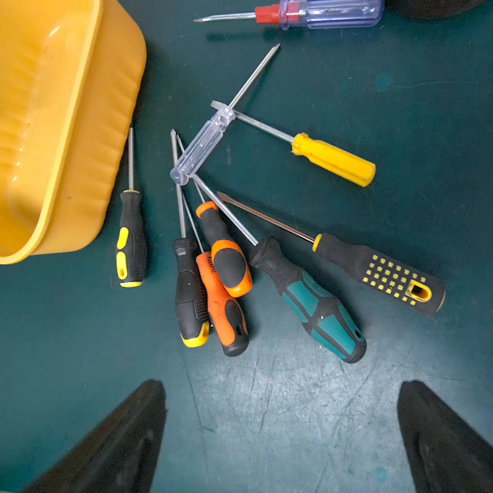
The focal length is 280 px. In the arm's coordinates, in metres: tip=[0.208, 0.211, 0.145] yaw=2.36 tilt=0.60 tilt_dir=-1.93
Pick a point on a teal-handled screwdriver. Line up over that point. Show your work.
Teal-handled screwdriver: at (317, 301)
Where the gripper would land: (317, 332)
Error right in the image ≈ 0.000 m
Error up in the image ≈ 0.020 m
Image right, in the arm's axes = (cos(yaw), sin(yaw)) = (cos(2.36), sin(2.36)) = (-0.710, 0.704)
Image up, in the arm's axes = (-sin(yaw), cos(yaw)) = (-0.704, -0.710)
Move = error right · image right + error up · image up = 0.000 · (-0.710, 0.704) + 0.020 · (-0.704, -0.710) = (-0.014, -0.014) m
Target = tip + move = (0.208, 0.211) + (-0.014, -0.014) = (0.194, 0.197) m
Distance to move = √((-0.014)² + (-0.014)²) = 0.01980 m
Lined up before the move (within 0.02 m)? 0.01980 < 0.02, so yes
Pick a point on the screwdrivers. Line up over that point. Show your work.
Screwdrivers: at (227, 266)
Where the gripper would land: (317, 332)
Error right in the image ≈ -0.073 m
Error up in the image ≈ 0.043 m
Image right, in the arm's axes = (cos(yaw), sin(yaw)) = (cos(2.36), sin(2.36)) = (-0.710, 0.704)
Image up, in the arm's axes = (-sin(yaw), cos(yaw)) = (-0.704, -0.710)
Move = error right · image right + error up · image up = -0.073 · (-0.710, 0.704) + 0.043 · (-0.704, -0.710) = (0.022, -0.082) m
Target = tip + move = (0.208, 0.211) + (0.022, -0.082) = (0.230, 0.129) m
Distance to move = √(0.022² + (-0.082)²) = 0.085 m
Lined up before the move (within 0.02 m)? 0.085 ≥ 0.02, so no
